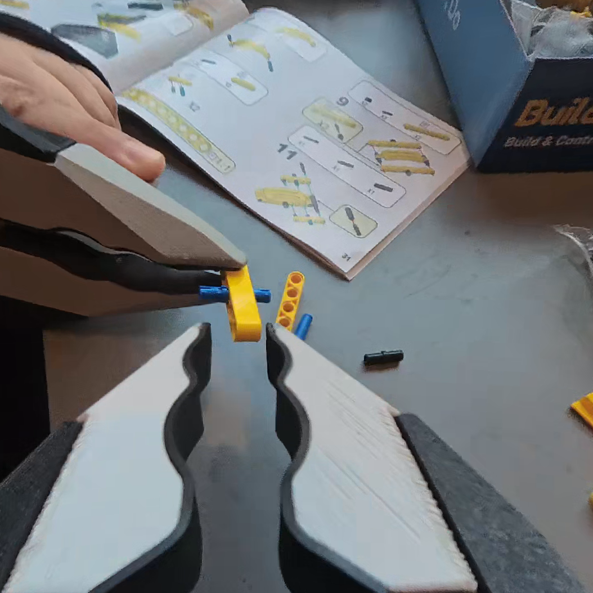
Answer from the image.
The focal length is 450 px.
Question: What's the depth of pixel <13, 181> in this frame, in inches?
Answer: ~5.6 in.

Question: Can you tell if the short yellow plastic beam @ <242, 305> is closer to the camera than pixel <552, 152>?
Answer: Yes.

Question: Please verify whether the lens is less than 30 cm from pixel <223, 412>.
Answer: Yes.

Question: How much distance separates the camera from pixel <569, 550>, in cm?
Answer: ~16.4 cm.

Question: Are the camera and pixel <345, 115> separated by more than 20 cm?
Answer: Yes.

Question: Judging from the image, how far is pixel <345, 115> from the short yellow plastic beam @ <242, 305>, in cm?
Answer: ~18.1 cm.

